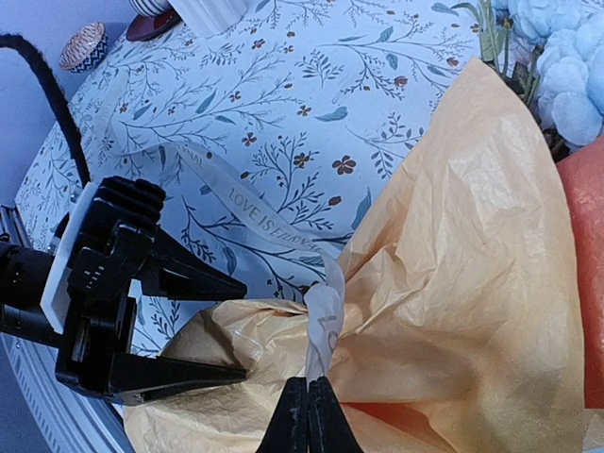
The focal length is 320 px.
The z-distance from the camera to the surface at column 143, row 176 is 310 mm.
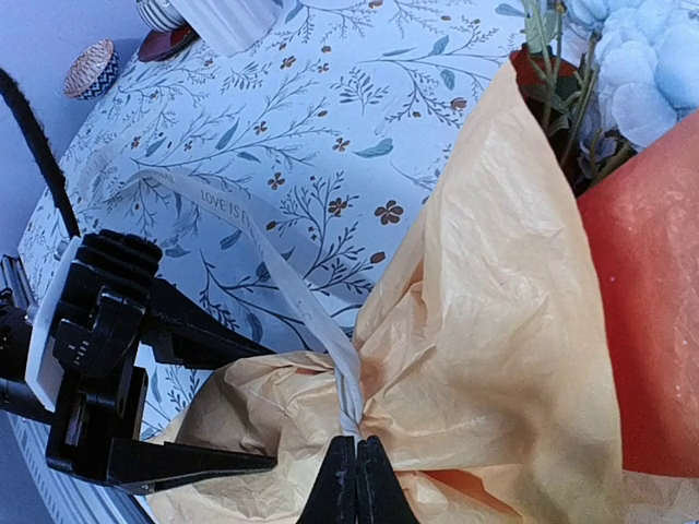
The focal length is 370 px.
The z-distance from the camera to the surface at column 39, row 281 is 377 mm.
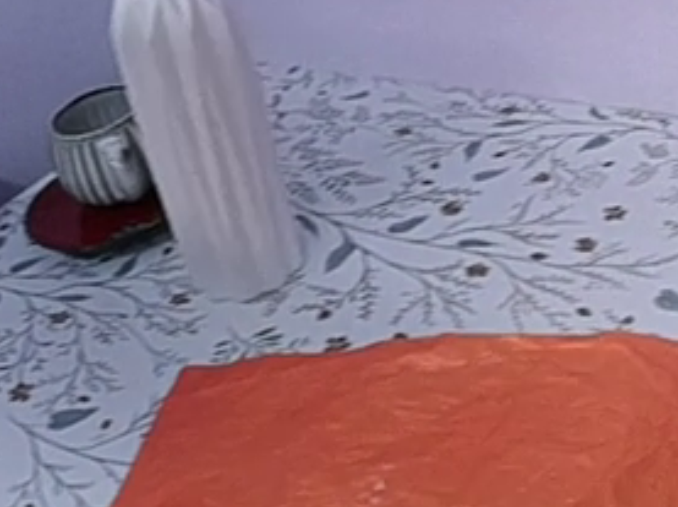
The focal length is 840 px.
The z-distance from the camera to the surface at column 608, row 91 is 660 mm.
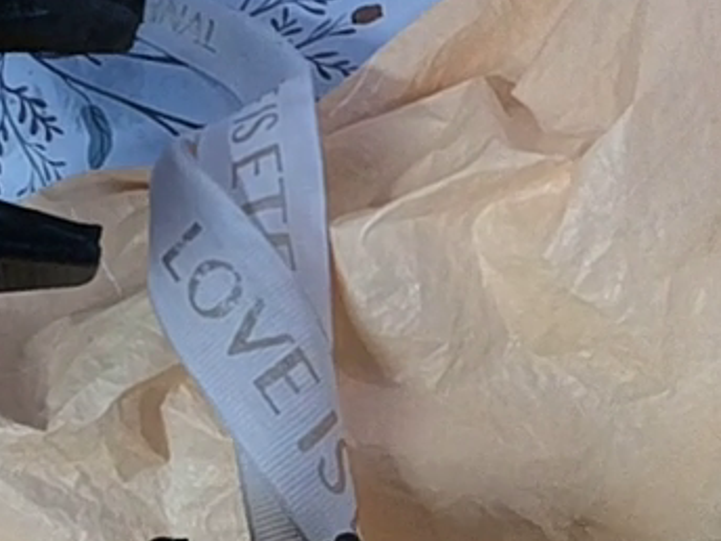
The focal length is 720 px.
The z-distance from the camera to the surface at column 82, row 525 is 118 mm.
